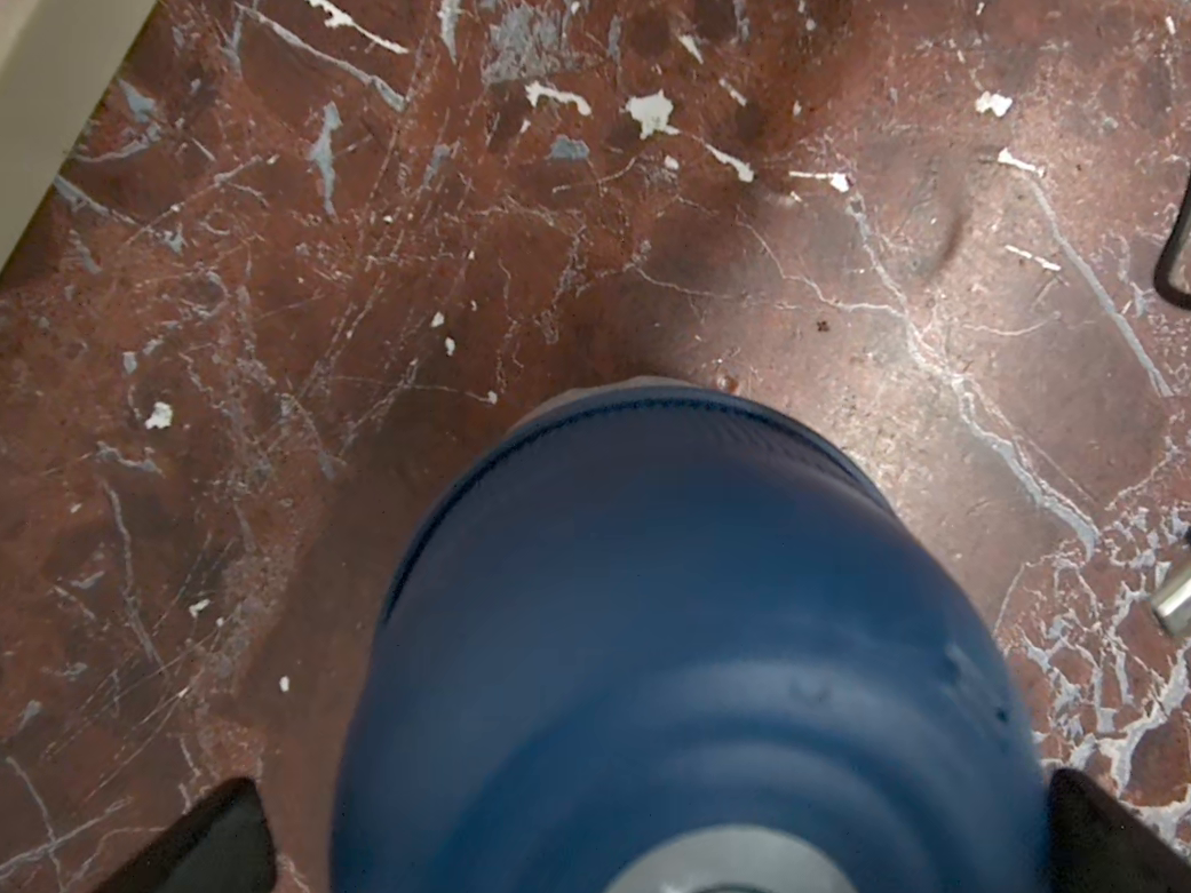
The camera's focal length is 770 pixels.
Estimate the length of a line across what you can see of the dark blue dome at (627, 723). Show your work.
Real size ≈ 7.3 cm
Opposite edges: (351, 723), (1026, 723)
Apparent size = 1026 − 351 = 675 px
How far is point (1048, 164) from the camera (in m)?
0.186
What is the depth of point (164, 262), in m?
0.168
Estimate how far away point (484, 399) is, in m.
0.179
